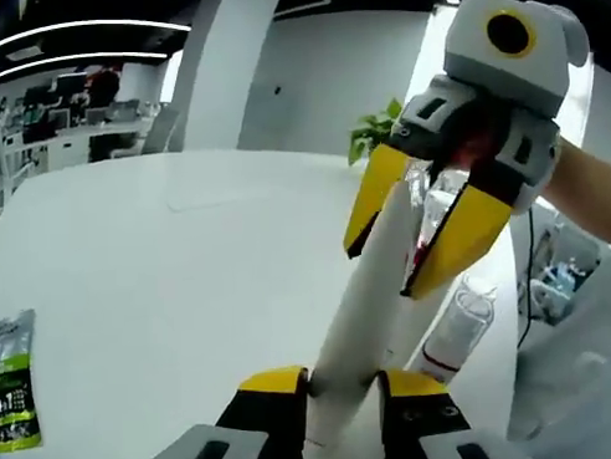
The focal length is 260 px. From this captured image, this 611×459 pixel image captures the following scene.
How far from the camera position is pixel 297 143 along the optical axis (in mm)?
3178

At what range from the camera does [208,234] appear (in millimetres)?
394

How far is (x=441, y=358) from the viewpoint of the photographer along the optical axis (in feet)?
0.41

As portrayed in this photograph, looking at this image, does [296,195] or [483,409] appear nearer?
[483,409]

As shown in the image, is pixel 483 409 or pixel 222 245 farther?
pixel 222 245

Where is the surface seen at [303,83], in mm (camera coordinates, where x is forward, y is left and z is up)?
(2967, 84, 1826)

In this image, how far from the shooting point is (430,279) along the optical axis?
80mm

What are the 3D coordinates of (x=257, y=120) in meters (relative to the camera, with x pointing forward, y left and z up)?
(3.501, 0.717, 1.551)

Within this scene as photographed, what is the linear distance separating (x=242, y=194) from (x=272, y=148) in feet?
9.92

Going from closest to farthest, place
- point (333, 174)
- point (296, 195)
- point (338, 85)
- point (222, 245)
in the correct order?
point (222, 245), point (296, 195), point (333, 174), point (338, 85)

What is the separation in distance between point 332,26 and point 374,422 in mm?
3649

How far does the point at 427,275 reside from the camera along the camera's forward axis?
0.08 metres

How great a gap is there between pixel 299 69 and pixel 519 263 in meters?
3.29

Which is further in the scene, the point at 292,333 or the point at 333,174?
the point at 333,174

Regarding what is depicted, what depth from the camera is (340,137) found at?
2.82 meters

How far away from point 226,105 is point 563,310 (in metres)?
3.39

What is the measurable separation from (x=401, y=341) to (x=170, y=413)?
0.18 meters

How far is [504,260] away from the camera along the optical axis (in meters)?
0.56

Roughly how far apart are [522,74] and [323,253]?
357mm

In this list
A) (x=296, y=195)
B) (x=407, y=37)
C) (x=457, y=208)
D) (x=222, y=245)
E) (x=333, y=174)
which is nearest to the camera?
(x=457, y=208)

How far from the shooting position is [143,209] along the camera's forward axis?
17.06 inches

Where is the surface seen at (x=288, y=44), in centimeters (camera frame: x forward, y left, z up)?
(300.8, 33.9, 256.6)

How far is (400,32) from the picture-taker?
7.009 feet
